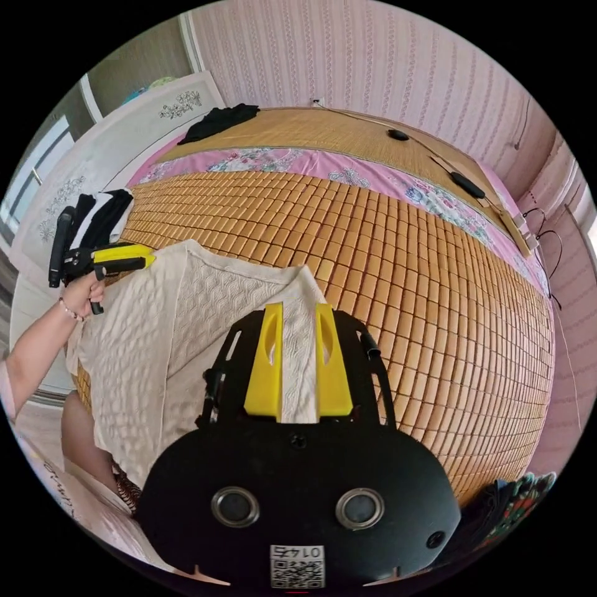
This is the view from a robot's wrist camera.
what depth is pixel (298, 181) at
(Unit: centimeters) Answer in JSON.
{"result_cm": 37.2}
How far is pixel (402, 260) away from pixel (298, 181)? (Unit: centimeters) Answer in JSON.
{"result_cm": 30.7}
Find the depth of pixel (402, 260). (Unit: centimeters) Answer in JSON.
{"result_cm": 28.0}
Compute the norm of the vector from pixel (253, 234) to pixel (178, 245). (Unit: centimeters) Answer in JSON.
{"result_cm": 17.3}
How far off is pixel (192, 237) from pixel (371, 212)? (Unit: centimeters) Answer in JSON.
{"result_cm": 39.4}
